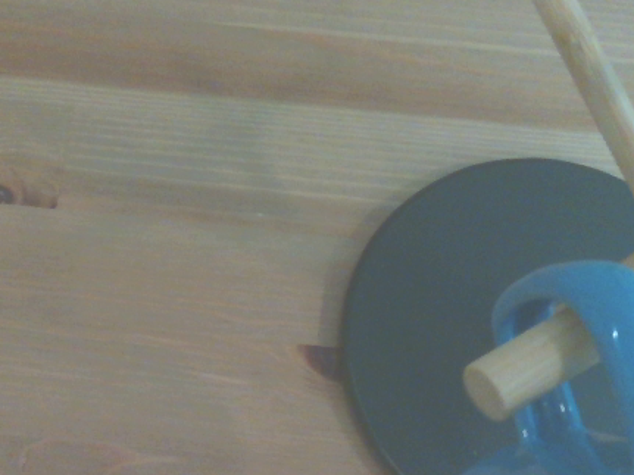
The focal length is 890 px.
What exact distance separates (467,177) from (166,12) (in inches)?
5.92

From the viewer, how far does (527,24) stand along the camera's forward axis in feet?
1.334

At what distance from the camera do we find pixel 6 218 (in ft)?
1.183

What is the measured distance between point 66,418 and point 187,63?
0.524 feet

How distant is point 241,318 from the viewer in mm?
356

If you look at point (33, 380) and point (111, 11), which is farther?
point (111, 11)

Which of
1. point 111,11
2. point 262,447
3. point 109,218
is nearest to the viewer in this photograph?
point 262,447

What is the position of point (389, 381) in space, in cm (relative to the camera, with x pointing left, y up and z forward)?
(-2.7, -5.5, 33.8)

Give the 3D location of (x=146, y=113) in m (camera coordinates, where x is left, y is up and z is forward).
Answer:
(0.073, 0.053, 0.380)

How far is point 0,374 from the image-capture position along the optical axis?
342mm

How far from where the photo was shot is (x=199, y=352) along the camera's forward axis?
35.0 cm

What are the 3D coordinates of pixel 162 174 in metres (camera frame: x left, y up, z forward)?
(0.065, 0.027, 0.372)

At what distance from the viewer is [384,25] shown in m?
0.401

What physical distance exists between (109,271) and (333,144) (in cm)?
10.9

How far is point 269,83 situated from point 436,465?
0.573ft

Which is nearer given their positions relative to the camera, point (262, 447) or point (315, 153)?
point (262, 447)

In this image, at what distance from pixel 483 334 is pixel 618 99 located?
5.27 inches

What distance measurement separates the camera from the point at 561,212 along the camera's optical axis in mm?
364

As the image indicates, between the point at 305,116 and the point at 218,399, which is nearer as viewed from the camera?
the point at 218,399

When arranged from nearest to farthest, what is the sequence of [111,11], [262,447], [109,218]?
[262,447]
[109,218]
[111,11]

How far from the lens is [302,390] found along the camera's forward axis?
0.350 m

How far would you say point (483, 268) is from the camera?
1.162 ft

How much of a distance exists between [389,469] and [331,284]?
76 millimetres
